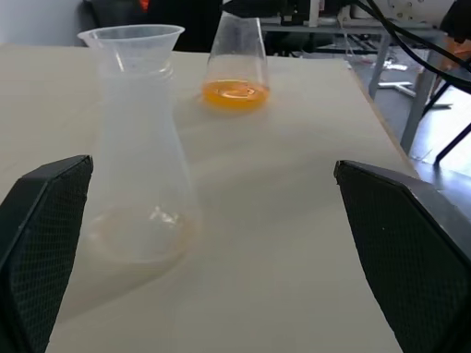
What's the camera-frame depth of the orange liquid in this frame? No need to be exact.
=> 47 cm
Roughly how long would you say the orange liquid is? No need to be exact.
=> 8 cm
